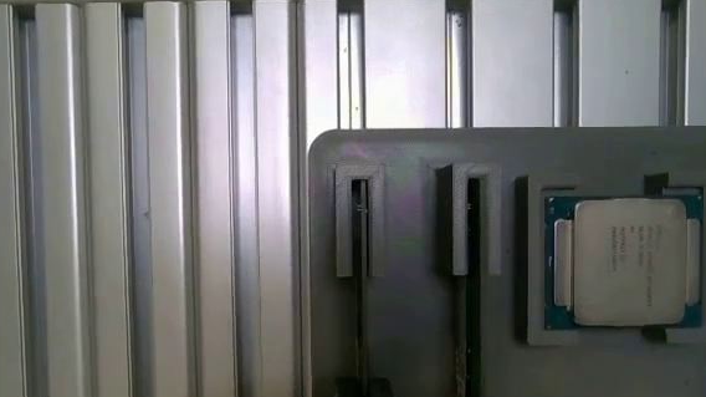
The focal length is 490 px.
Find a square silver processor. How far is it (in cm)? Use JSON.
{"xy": [630, 242], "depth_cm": 16.0}
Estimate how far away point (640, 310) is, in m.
0.16
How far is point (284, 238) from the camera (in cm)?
18.3
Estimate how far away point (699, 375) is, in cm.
17.4
